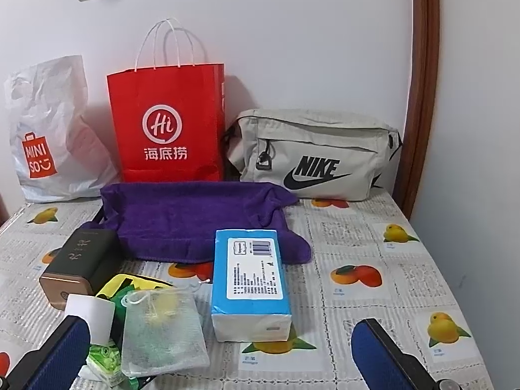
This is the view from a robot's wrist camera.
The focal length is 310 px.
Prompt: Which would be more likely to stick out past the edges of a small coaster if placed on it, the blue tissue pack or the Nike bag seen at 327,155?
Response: The Nike bag.

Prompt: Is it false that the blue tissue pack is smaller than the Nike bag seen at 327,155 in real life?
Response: No.

